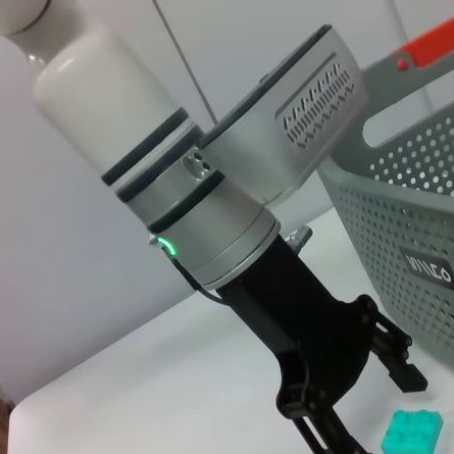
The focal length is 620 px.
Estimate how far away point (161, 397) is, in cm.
58.2
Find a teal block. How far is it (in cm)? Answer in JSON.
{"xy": [411, 434], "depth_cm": 38.2}
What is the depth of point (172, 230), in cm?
32.6
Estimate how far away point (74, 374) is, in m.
0.722
